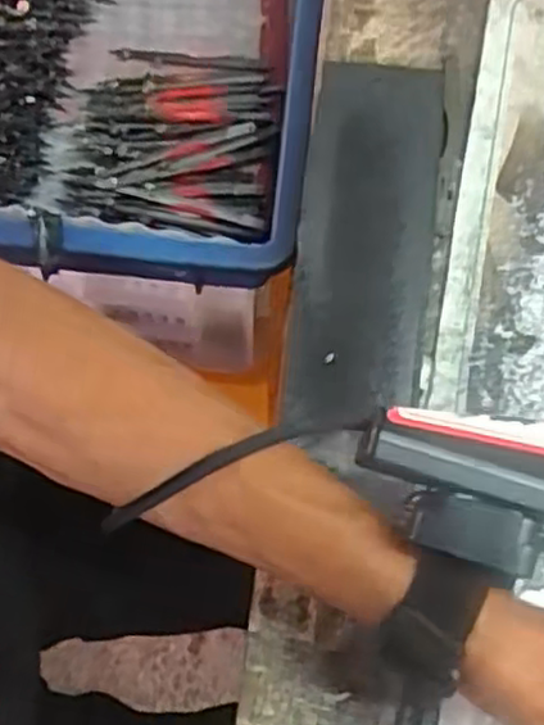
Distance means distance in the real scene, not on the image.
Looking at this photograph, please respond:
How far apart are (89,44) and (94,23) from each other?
14 mm

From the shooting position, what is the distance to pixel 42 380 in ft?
0.860

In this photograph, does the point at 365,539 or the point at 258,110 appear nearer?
the point at 365,539

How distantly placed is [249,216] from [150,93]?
100mm

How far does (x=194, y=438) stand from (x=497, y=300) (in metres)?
0.188

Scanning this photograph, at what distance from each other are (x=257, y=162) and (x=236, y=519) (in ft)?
0.986

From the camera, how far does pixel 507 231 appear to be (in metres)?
0.400

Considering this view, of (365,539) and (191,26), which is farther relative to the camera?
(191,26)

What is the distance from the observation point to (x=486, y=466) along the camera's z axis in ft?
0.774

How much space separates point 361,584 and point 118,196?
1.020 feet

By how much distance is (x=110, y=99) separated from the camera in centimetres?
51.5

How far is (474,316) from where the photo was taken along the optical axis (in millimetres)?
387

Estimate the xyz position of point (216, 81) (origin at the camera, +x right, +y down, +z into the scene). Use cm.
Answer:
(-3.5, -17.4, 52.9)

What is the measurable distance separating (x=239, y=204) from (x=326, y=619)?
0.834 ft

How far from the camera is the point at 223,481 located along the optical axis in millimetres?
259

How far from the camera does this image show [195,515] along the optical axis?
0.883 ft

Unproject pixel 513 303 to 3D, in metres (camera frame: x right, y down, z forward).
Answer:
(0.110, -0.027, 0.390)

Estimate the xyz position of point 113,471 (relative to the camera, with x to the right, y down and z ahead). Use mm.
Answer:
(-51, 35, 271)

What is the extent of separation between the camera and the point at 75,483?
0.938 feet

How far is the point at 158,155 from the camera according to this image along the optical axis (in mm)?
499
